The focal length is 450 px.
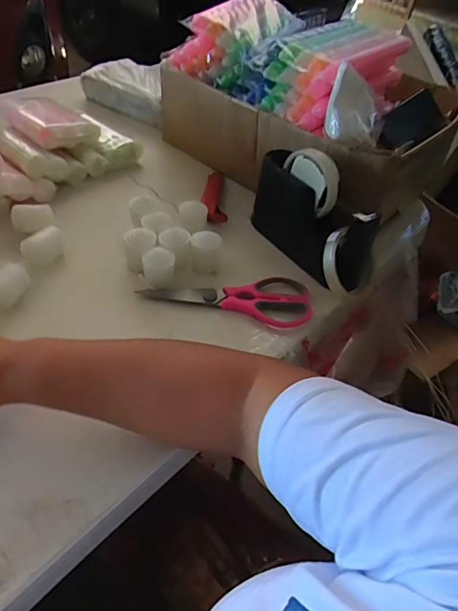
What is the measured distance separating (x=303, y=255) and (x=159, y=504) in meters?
0.334

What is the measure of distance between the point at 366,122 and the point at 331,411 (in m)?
0.401

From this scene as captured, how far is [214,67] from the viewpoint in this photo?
2.202ft

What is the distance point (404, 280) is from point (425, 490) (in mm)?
501

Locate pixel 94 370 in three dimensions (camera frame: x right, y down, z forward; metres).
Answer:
(-0.107, 0.051, 0.358)

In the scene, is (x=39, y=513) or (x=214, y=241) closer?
(x=39, y=513)

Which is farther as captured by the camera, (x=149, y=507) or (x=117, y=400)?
(x=149, y=507)

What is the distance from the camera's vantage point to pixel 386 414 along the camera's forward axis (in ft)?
0.889

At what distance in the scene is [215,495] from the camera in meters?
0.506

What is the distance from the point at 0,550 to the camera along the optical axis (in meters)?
0.340

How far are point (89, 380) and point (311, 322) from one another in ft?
0.868

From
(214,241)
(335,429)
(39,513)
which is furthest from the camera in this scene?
(214,241)

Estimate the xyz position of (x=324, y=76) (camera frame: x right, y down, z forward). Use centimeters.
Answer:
(11.9, -28.6, 55.1)

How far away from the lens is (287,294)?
532 millimetres

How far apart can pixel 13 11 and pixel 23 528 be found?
1290 mm

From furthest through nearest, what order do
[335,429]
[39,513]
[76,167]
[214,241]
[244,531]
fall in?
[76,167] → [214,241] → [244,531] → [39,513] → [335,429]

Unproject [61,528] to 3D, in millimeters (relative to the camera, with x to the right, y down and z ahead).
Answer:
(-132, 176, 356)

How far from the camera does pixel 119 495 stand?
0.374 m

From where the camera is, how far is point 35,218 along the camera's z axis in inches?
22.86

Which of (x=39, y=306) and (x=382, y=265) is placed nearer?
(x=39, y=306)

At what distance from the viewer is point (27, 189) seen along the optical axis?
0.613 meters

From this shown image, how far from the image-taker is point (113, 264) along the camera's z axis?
1.835ft

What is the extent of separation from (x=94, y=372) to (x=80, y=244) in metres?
0.271
